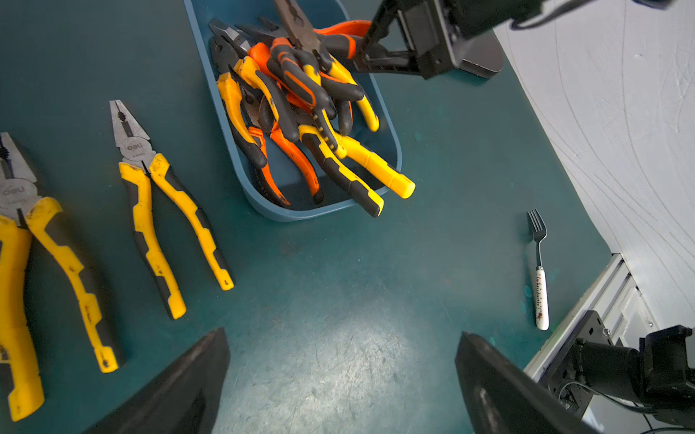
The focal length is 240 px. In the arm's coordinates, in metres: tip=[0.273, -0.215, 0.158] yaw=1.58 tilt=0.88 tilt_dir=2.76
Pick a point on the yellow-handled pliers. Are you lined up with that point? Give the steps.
Yellow-handled pliers: at (143, 165)
Where the gripper would land if lowered vertically: (276, 319)
Gap right in the picture ≈ -0.120 m
Gap up in the picture ≈ 0.115 m
Picture right, in the arm's axes = (cos(yaw), sin(yaw)) = (cos(1.58), sin(1.58)) = (-0.009, 1.000)
Picture up, in the arm's axes = (-sin(yaw), cos(yaw)) = (-1.000, -0.009)
Move = gap right × picture right + gap up × picture up = -0.120 × (-0.009, 1.000) + 0.115 × (-1.000, -0.009) = (-0.114, -0.121) m
New position = tip + move = (0.273, -0.215) + (-0.114, -0.121) = (0.159, -0.336) m
Length of the move = √((-0.114)² + (-0.121)²) = 0.166 m
Lined up (within 0.02 m)? 0.166 ≥ 0.02, so no
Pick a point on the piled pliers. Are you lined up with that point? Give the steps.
Piled pliers: at (317, 86)
Where the gripper would land if lowered vertically: (276, 319)
Gap right in the picture ≈ 0.002 m
Gap up in the picture ≈ 0.168 m
Picture right, in the arm's axes = (cos(yaw), sin(yaw)) = (cos(1.58), sin(1.58)) = (-0.009, 1.000)
Picture up, in the arm's axes = (-sin(yaw), cos(yaw)) = (-1.000, -0.009)
Move = gap right × picture right + gap up × picture up = 0.002 × (-0.009, 1.000) + 0.168 × (-1.000, -0.009) = (-0.168, 0.000) m
New position = tip + move = (0.273, -0.215) + (-0.168, 0.000) = (0.105, -0.215) m
Length of the move = √((-0.168)² + 0.000²) = 0.168 m
Lined up (within 0.02 m)? 0.168 ≥ 0.02, so no
